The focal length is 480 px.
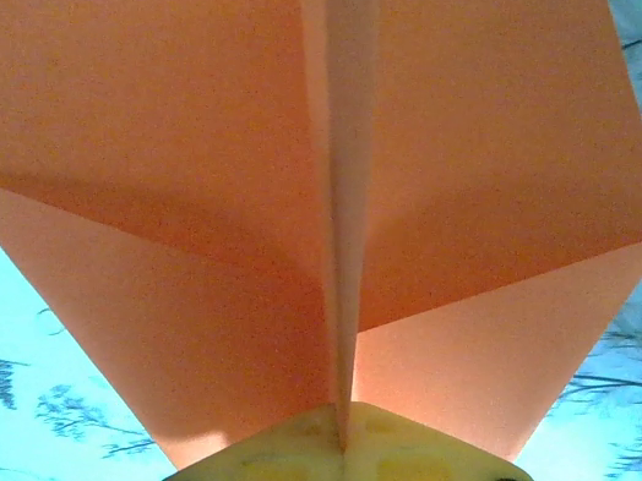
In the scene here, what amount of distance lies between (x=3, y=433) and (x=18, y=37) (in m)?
0.130

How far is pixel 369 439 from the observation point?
74 mm

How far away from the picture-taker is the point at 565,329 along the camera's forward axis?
0.264 ft

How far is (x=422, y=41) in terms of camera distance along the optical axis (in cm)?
6.8

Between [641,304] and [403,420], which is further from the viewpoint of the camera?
[641,304]

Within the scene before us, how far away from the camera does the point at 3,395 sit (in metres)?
0.143

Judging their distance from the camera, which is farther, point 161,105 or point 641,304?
point 641,304

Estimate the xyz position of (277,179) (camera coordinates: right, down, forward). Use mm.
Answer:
(-6, -9, 68)

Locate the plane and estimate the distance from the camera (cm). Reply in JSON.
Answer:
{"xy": [186, 197], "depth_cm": 6.8}

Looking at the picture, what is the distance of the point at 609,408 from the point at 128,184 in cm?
11.8

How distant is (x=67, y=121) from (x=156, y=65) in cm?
1.5

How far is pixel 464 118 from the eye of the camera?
70mm

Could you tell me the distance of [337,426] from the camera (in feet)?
0.255

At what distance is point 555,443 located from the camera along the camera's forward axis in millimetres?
117

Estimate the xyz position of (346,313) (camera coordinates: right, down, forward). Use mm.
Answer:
(4, 11, 69)

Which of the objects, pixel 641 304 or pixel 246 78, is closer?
pixel 246 78

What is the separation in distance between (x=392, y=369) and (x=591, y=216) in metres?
0.039

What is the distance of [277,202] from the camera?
68 millimetres
